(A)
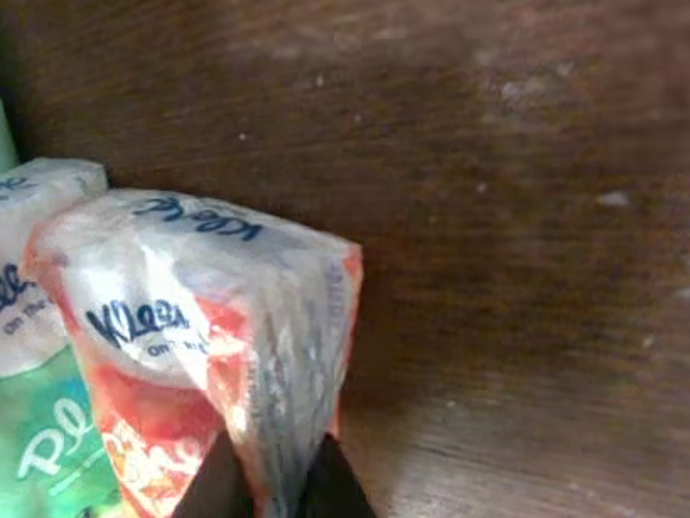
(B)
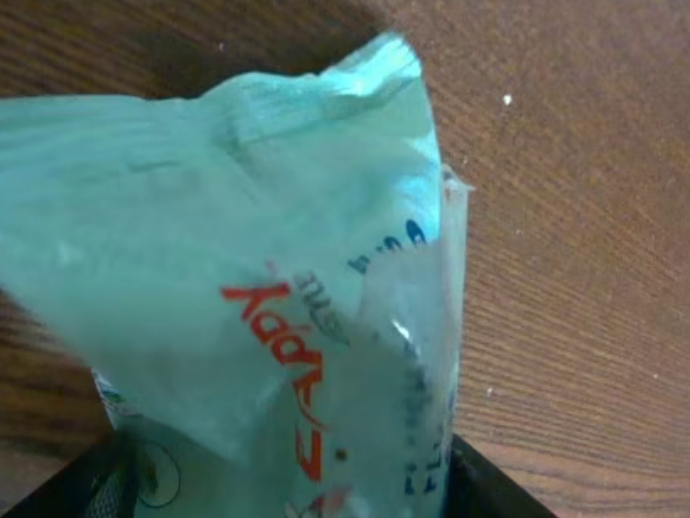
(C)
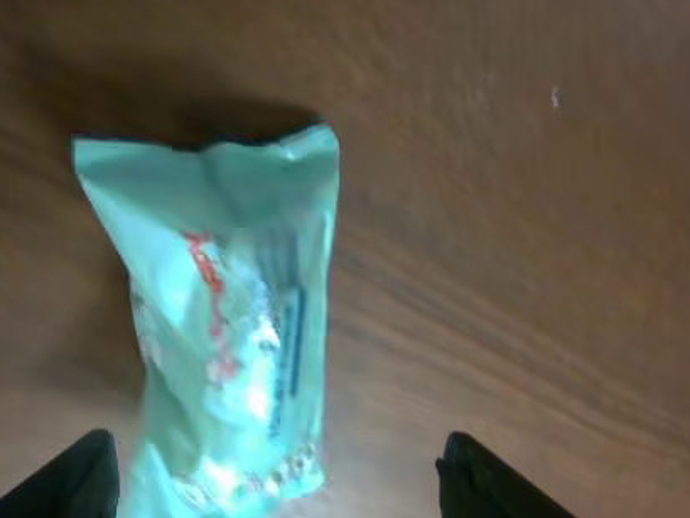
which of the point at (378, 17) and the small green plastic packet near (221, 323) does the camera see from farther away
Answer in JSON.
{"answer": "point at (378, 17)"}
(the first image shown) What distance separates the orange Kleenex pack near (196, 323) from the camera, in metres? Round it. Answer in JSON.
{"answer_m": 0.06}
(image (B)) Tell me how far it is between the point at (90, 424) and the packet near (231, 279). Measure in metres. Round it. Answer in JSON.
{"answer_m": 0.04}
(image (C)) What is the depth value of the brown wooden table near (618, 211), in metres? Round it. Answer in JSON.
{"answer_m": 0.27}
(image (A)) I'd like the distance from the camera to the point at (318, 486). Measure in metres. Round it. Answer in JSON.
{"answer_m": 0.07}
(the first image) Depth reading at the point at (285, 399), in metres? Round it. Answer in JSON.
{"answer_m": 0.07}
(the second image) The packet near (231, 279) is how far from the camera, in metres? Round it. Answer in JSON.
{"answer_m": 0.08}
